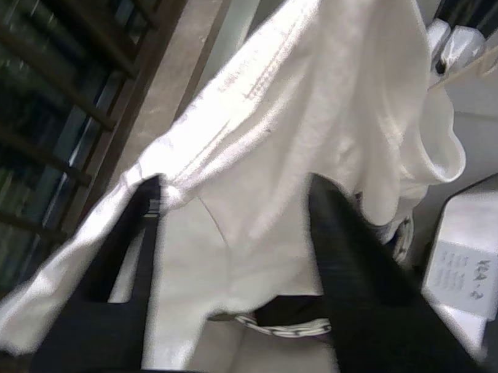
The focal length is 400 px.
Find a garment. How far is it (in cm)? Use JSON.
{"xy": [315, 106], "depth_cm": 17.8}
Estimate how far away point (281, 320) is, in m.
0.627
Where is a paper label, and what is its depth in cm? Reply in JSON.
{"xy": [462, 284], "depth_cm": 61.0}
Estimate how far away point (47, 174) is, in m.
0.769
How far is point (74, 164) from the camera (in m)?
0.833
